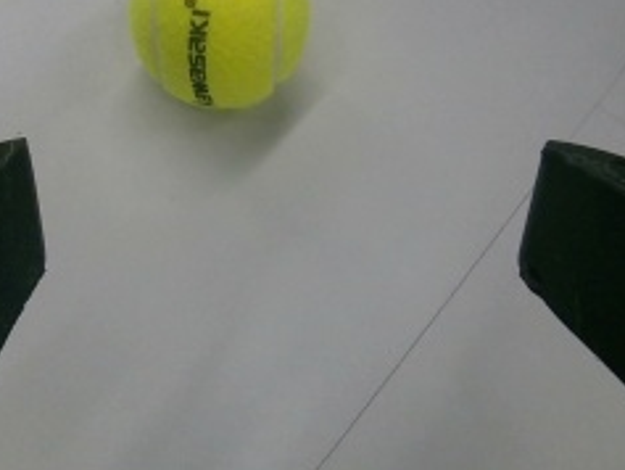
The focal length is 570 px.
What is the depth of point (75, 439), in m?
0.176
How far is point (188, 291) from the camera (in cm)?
19.9
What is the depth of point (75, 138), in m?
0.223
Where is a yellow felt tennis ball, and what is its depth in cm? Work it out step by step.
Location: (220, 9)
Opposite edges: (130, 13), (307, 13)
Size in the image = 307 - 130 = 177 px
Actual size ≈ 6.1 cm
Distance = focal length × actual size / size in the image = 570 × 6.1 / 177 = 19.6 cm
